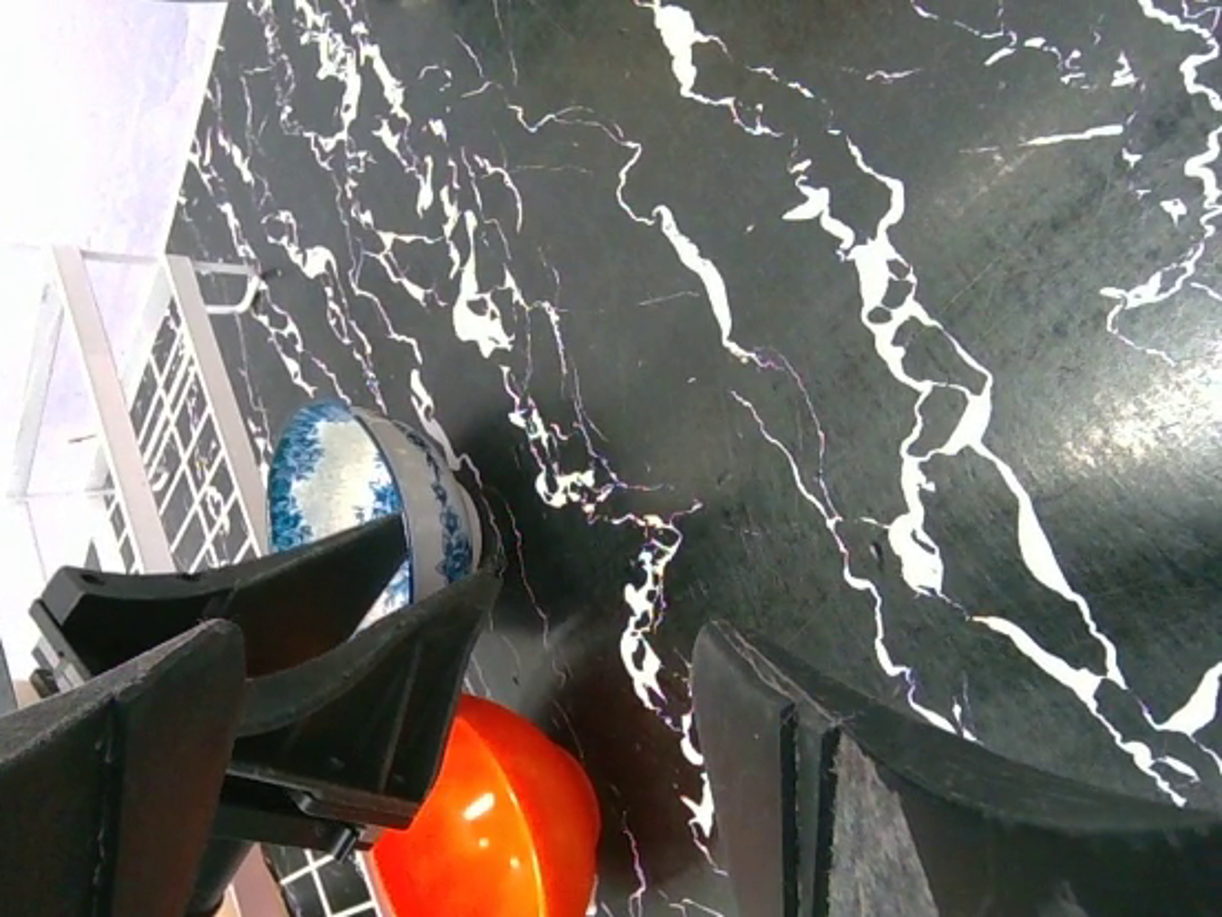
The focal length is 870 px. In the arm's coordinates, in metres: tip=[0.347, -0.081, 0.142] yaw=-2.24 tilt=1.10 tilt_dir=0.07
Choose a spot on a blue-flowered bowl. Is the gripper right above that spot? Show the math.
Blue-flowered bowl: pixel (350, 467)
Where the gripper would land: (866, 554)
Error right in the image: about -0.226 m
Error up in the image: about 0.009 m
Image right, in the arm's axes = (cos(yaw), sin(yaw)) = (cos(-2.24), sin(-2.24)) = (-0.620, -0.784)
Image up, in the arm's axes = (-sin(yaw), cos(yaw)) = (0.784, -0.620)
Move = error right * image right + error up * image up = -0.226 * (-0.620, -0.784) + 0.009 * (0.784, -0.620) = (0.147, 0.172) m
Goal = tip + move = (0.347, -0.081) + (0.147, 0.172) = (0.494, 0.091) m
Length of the move = sqrt(0.147^2 + 0.172^2) = 0.226 m
Lined up (within 0.02 m)? 0.226 >= 0.02, so no
